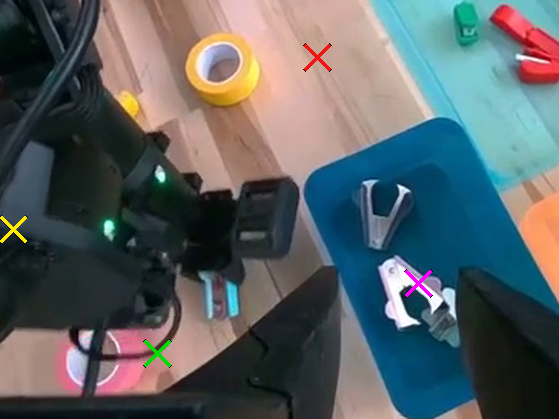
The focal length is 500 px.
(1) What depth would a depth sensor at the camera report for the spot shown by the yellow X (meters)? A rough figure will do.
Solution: 0.21m
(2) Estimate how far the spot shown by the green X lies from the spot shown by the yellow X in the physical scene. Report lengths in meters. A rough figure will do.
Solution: 0.24m
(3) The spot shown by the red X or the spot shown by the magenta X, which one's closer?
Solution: the spot shown by the magenta X
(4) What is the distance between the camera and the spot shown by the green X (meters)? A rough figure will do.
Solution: 0.42m
